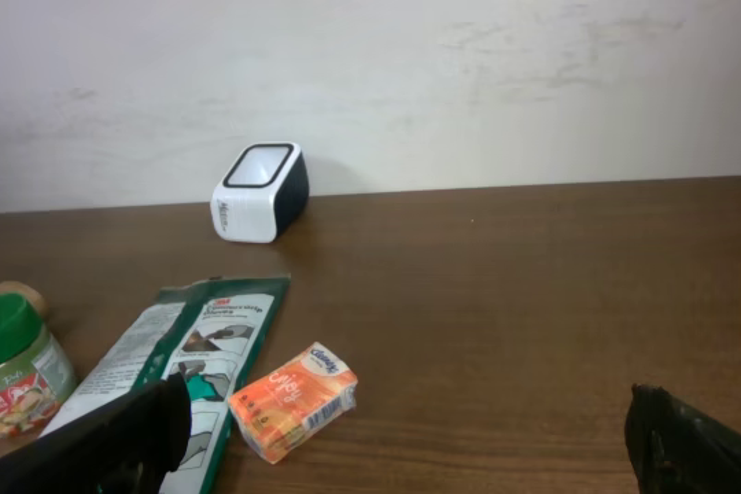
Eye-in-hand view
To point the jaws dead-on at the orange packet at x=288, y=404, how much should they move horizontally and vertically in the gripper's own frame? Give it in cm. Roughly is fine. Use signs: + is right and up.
(-7, -14)
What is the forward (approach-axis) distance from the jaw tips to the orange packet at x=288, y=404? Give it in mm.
144
